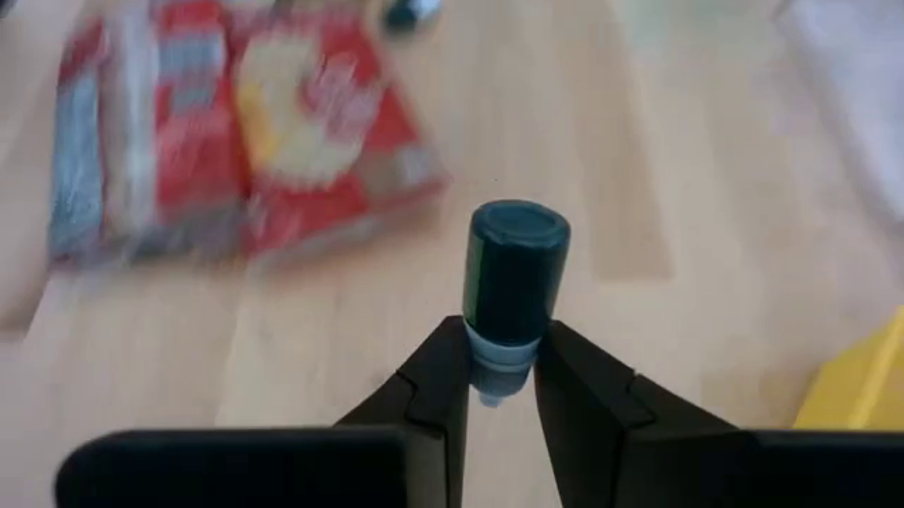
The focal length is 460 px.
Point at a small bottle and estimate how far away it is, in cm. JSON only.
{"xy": [519, 239], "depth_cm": 8.1}
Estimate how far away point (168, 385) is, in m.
0.21
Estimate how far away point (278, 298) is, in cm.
23.4
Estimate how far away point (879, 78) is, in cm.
34.9
